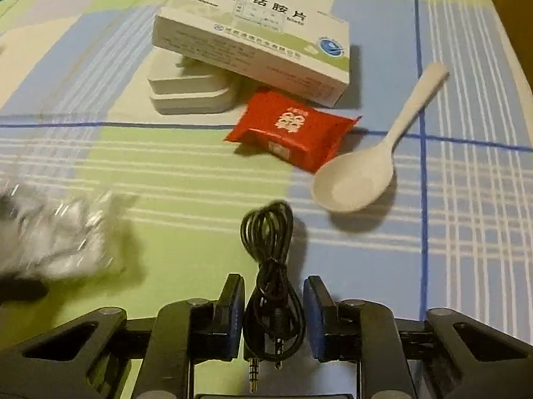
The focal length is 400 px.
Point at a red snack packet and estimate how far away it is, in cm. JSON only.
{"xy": [305, 136], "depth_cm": 22.2}
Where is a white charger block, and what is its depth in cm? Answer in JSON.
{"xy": [183, 85], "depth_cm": 25.5}
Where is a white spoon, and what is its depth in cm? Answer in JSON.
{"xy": [353, 179], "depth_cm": 21.6}
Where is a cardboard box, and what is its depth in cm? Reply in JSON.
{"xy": [234, 25], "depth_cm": 22.6}
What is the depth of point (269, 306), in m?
0.13
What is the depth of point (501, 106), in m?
0.24
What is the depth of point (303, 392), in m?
0.16
